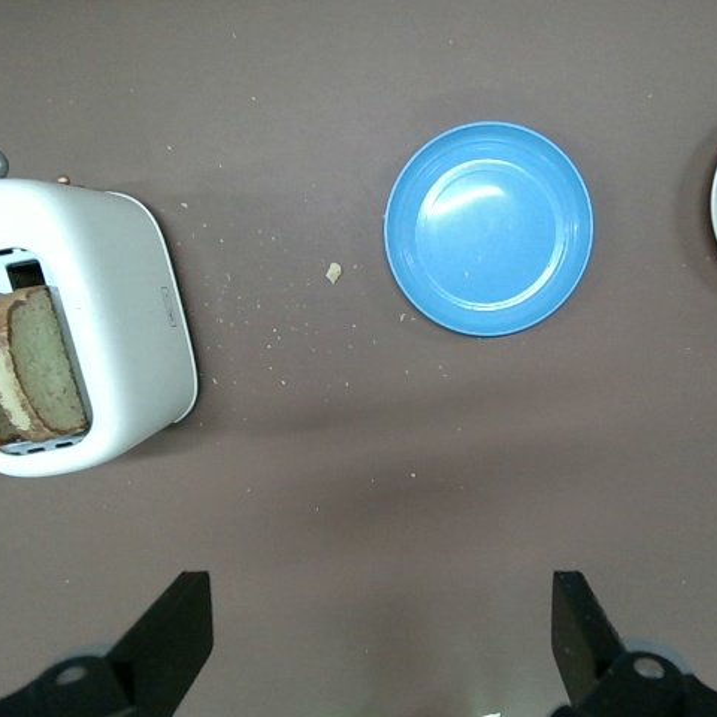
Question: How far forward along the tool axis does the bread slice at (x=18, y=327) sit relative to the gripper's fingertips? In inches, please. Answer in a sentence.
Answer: The remaining forward travel before the fingers are even with the bread slice at (x=18, y=327) is 8.8 in.

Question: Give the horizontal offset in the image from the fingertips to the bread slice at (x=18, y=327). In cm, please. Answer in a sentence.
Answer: The lateral shift required before the jaws line up with the bread slice at (x=18, y=327) is 25.7 cm to the left.

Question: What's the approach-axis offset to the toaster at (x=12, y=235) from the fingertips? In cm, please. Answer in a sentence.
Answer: To be level with the toaster at (x=12, y=235), the gripper must still advance 25.7 cm.

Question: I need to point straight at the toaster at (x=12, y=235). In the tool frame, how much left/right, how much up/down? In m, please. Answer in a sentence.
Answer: Move the gripper 0.281 m to the left and 0.132 m up.

